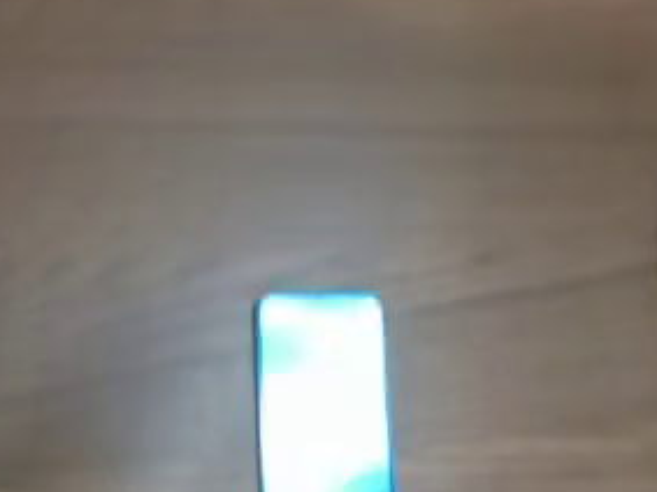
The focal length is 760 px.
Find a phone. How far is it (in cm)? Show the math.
Pixel: (323, 437)
Edge pixels: (257, 438), (389, 431)
Apparent size = sqrt((389 - 257)^2 + (438 - 431)^2) = 132 px
Actual size ≈ 7.7 cm
Distance from the camera = focal length * actual size / apparent size = 760 * 7.7 / 132 = 44.3 cm
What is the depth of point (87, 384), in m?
0.416
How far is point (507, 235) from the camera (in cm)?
50.6
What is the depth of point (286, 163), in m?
0.482
